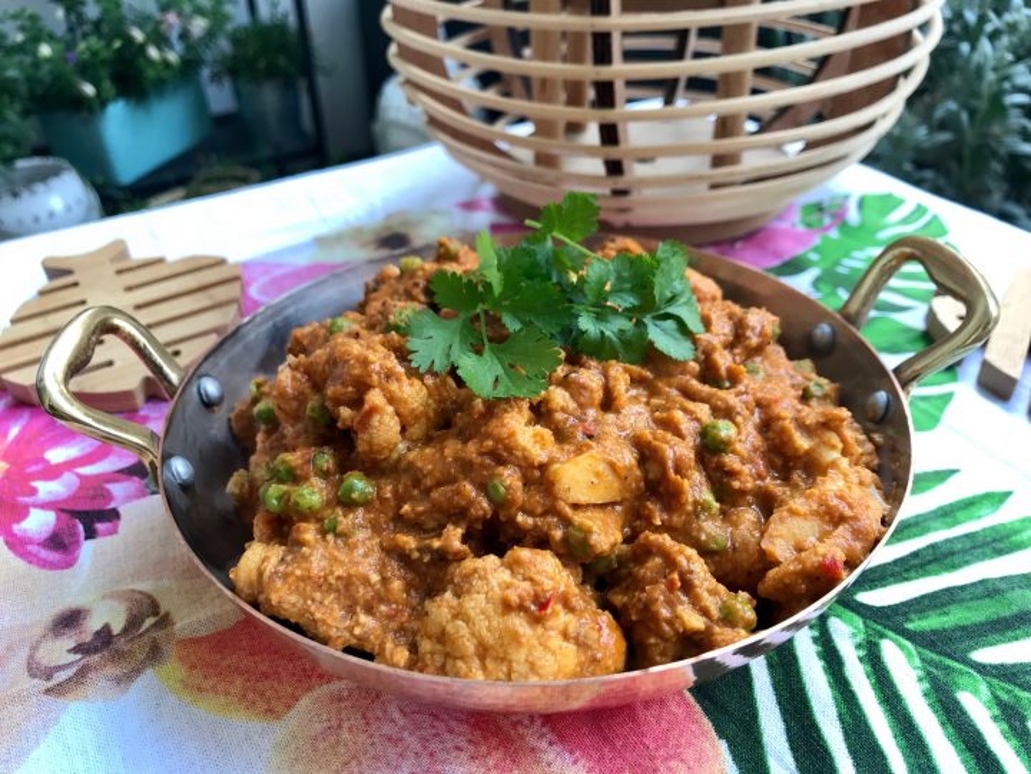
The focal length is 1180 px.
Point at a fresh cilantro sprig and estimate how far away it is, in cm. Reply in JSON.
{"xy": [552, 306], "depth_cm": 30.6}
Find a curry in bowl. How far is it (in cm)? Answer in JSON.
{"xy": [544, 483], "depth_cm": 28.7}
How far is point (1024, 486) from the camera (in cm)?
34.8
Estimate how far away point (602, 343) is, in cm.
31.0
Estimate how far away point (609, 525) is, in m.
0.285
